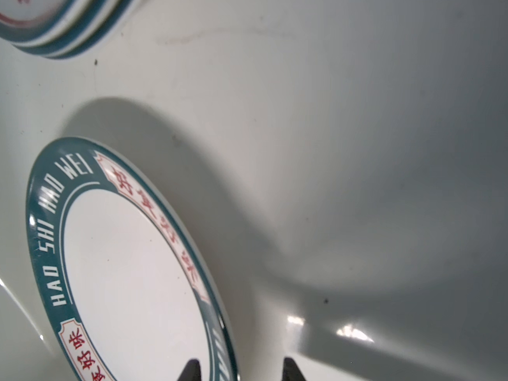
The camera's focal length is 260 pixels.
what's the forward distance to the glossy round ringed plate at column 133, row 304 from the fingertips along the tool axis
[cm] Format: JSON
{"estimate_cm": 4.6}
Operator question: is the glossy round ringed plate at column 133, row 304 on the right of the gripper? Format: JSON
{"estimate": false}
